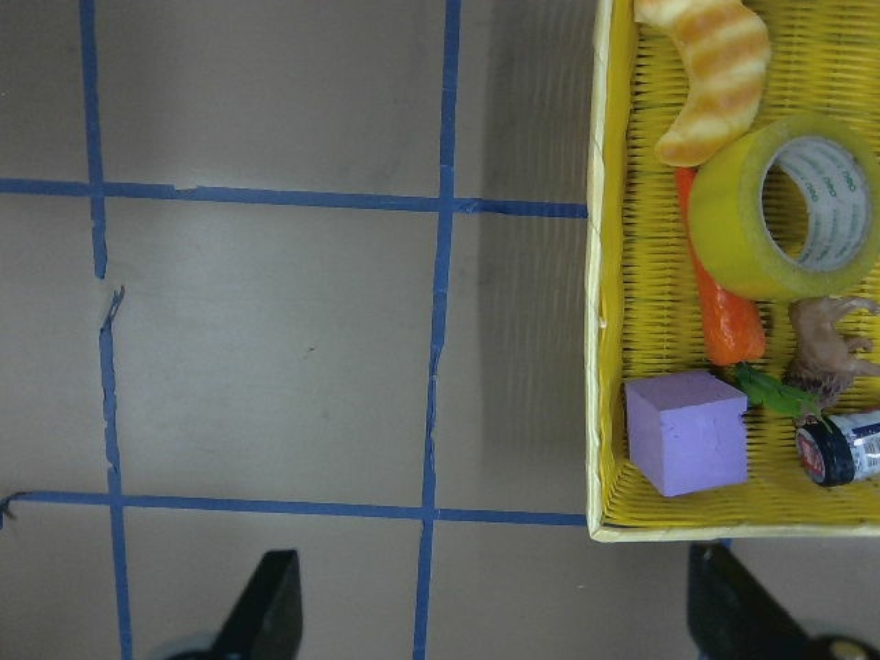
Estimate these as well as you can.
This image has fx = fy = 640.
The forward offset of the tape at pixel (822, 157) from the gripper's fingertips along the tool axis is 25 cm.
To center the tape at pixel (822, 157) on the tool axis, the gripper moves 22 cm right and 14 cm up.
